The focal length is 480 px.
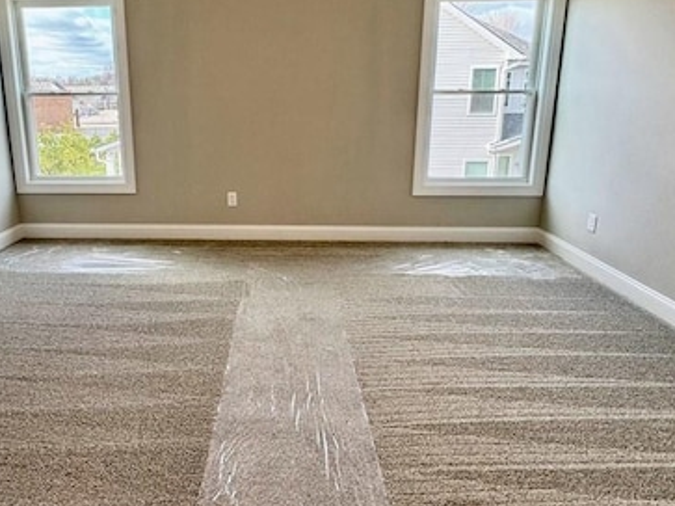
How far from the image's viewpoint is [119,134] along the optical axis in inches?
140

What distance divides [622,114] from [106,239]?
3811 mm

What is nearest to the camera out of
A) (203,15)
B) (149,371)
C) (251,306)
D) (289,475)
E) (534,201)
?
(289,475)

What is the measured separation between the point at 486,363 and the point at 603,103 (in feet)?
6.65

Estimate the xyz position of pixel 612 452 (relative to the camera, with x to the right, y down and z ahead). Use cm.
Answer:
(91, 67, 193)

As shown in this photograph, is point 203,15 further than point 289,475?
Yes

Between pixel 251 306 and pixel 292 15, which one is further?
pixel 292 15

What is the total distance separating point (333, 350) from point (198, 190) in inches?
79.4

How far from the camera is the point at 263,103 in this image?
359cm

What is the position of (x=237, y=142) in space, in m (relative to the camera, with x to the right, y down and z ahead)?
(-0.83, -0.90, 3.67)

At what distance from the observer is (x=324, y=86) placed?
361 centimetres

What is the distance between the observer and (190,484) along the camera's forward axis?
1563 millimetres

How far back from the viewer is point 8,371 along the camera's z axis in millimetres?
2023

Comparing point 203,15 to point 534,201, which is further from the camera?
point 534,201

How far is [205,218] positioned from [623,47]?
3.10 meters

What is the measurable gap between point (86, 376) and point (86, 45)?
2.70 metres

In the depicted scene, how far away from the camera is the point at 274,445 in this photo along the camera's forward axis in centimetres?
178

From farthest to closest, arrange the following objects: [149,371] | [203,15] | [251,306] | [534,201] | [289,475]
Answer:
1. [534,201]
2. [203,15]
3. [251,306]
4. [149,371]
5. [289,475]

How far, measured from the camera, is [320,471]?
66.5 inches

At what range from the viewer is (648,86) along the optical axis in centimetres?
295

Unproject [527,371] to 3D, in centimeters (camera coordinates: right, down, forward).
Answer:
(81, 50, 240)

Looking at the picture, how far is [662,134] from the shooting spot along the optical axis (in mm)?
2885

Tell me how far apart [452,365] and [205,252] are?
2.06 meters
